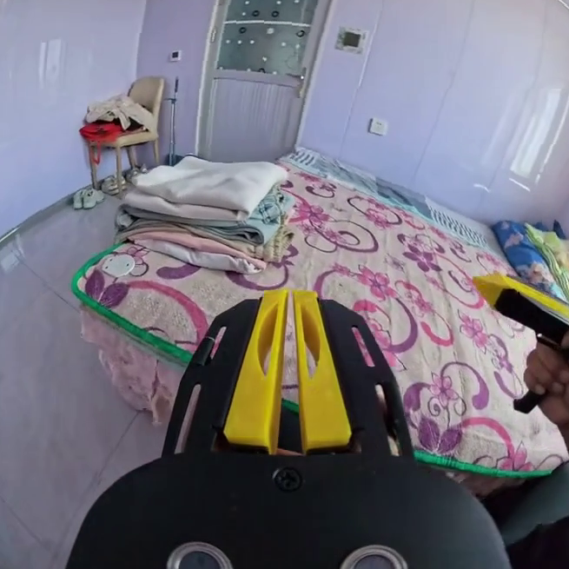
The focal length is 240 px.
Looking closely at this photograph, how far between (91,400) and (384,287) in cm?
107.2

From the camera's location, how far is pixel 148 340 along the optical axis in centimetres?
36.6

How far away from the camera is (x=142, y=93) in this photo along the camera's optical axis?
5.044 feet

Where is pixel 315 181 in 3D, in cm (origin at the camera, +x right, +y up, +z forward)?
(14.3, 48.4, 108.0)

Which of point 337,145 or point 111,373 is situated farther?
point 337,145

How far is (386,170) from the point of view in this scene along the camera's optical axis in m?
1.522

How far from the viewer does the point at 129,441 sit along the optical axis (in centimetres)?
63.3

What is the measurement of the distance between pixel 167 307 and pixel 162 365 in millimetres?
107

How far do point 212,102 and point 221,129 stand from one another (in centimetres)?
25.1

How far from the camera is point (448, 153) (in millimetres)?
1286

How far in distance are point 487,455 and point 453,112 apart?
181.4 cm

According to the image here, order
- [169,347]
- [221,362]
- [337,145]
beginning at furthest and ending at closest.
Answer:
[337,145]
[169,347]
[221,362]

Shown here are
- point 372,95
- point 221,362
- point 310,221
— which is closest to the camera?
point 221,362

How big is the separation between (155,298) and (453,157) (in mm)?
1858

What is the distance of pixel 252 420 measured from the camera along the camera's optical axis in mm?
64

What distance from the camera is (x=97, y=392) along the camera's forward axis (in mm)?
714

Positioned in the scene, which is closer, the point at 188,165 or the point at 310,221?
the point at 188,165

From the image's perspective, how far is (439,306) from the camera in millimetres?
581

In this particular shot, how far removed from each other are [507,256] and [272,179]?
1460 millimetres

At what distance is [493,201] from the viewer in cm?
131.8

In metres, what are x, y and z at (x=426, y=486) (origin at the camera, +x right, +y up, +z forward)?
(0.033, -0.048, 0.039)

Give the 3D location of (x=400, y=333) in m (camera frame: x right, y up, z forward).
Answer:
(0.240, -0.100, 0.466)

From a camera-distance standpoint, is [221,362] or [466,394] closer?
[221,362]
